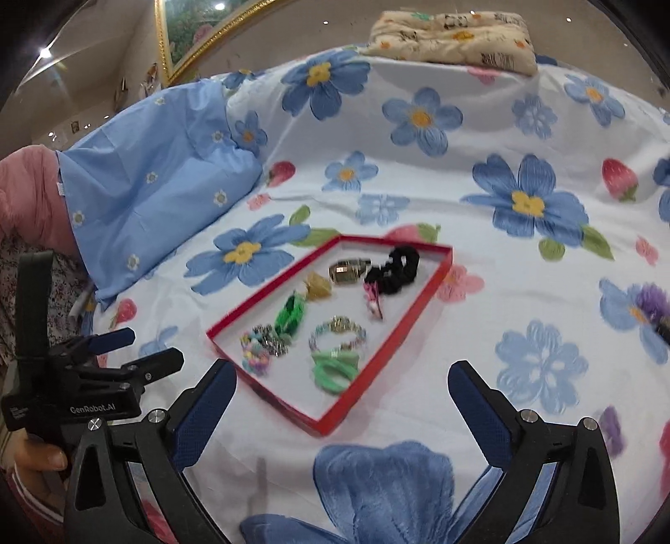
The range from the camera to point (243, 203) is 27.8 in.
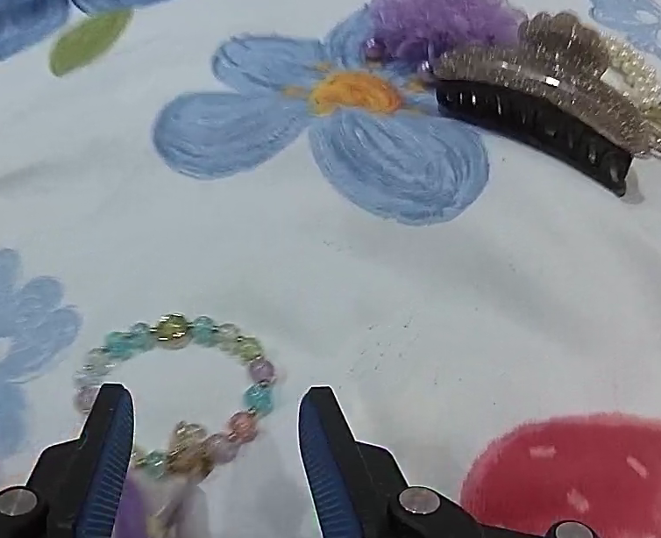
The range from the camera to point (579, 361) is 6.1 in.
